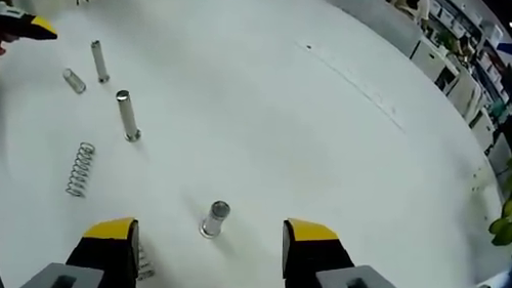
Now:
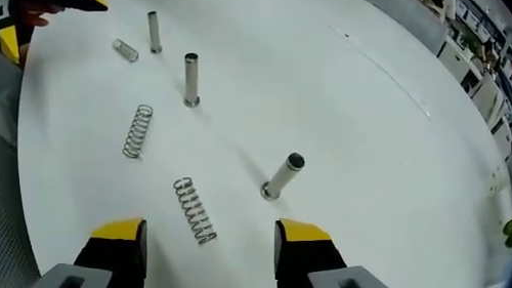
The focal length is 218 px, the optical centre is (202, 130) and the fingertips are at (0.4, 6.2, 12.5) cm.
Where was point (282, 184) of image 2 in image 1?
[216, 226]
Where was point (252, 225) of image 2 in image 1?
[194, 260]
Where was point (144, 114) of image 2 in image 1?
[86, 151]
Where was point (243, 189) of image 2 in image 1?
[184, 225]
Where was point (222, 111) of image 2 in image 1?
[164, 143]
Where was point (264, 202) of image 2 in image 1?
[204, 239]
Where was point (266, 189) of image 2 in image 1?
[204, 227]
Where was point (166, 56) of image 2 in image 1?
[113, 85]
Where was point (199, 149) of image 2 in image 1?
[139, 186]
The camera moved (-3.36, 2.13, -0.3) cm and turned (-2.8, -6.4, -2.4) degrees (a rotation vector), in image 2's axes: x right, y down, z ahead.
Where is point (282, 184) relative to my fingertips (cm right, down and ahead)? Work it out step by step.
In image 1: (216, 226)
Lens distortion: too large to triangulate
Depth by eye ≈ 14.2 cm
Right of the camera ≈ 5.6 cm
Down from the camera ≈ 3.8 cm
From the fingertips = (right, down, depth) − fingertips = (5.6, 3.8, 14.2) − (0.4, 6.2, 12.5) = (5.2, -2.4, 1.7) cm
Between the fingers? no
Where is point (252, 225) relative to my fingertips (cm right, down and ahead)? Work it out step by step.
In image 1: (194, 260)
Lens distortion: too large to triangulate
Depth by eye ≈ 15.1 cm
Right of the camera ≈ 3.8 cm
Down from the camera ≈ 7.3 cm
From the fingertips = (right, down, depth) − fingertips = (3.8, 7.3, 15.1) − (0.4, 6.2, 12.5) = (3.4, 1.1, 2.6) cm
Between the fingers? no
